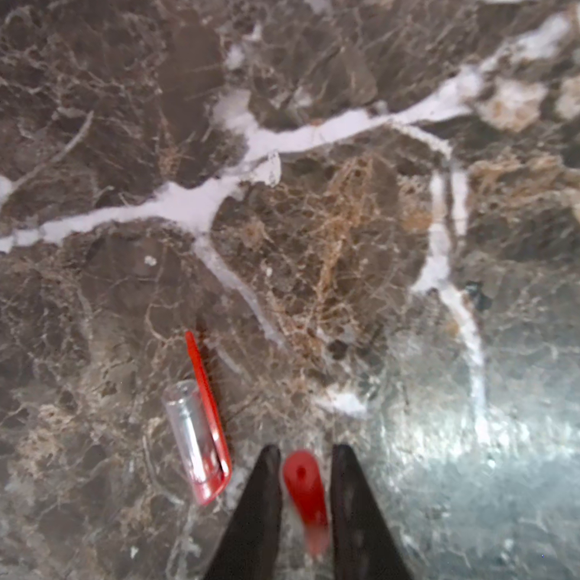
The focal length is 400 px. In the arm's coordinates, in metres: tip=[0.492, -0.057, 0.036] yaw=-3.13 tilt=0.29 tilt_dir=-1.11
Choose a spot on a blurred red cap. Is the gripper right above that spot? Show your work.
Blurred red cap: pixel (304, 484)
Going straight down, the gripper lands at: (316, 405)
Error right in the image ≈ -0.003 m
Error up in the image ≈ -0.025 m
Image right, in the arm's axes = (cos(yaw), sin(yaw)) = (cos(-3.13), sin(-3.13)) = (-1.000, -0.012)
Image up, in the arm's axes = (-sin(yaw), cos(yaw)) = (0.012, -1.000)
Move = error right · image right + error up · image up = -0.003 · (-1.000, -0.012) + (-0.025) · (0.012, -1.000) = (0.003, 0.025) m
New position = tip + move = (0.492, -0.057) + (0.003, 0.025) = (0.495, -0.032) m
Distance to move = √(0.003² + 0.025²) = 0.025 m
Lined up (within 0.02 m)? 0.025 ≥ 0.02, so no
